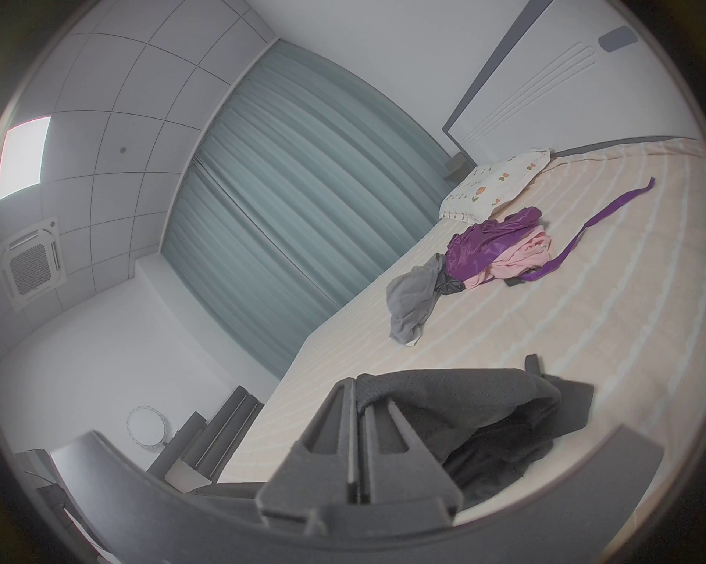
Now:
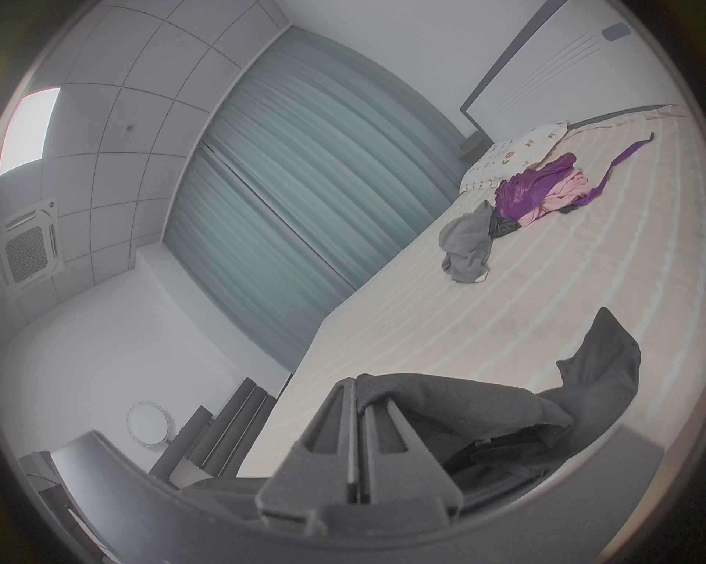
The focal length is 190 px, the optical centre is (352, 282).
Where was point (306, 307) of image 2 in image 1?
[294, 321]
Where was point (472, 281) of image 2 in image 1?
[404, 344]
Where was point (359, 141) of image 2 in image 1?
[342, 163]
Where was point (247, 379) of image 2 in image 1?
[239, 387]
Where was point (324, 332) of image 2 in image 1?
[304, 351]
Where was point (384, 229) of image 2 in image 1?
[366, 251]
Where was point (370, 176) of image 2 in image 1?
[353, 198]
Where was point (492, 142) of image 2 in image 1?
[475, 164]
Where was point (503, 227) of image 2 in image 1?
[449, 286]
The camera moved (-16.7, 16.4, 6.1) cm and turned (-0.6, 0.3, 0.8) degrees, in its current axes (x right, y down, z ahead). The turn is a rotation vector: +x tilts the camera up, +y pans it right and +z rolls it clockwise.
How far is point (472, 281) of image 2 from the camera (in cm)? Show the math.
Same point in image 1: (404, 344)
Lens distortion: too large to triangulate
Depth by eye ≈ 43.7 cm
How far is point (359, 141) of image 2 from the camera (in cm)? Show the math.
Same point in image 1: (342, 163)
Lens distortion: too large to triangulate
Depth by eye ≈ 138.7 cm
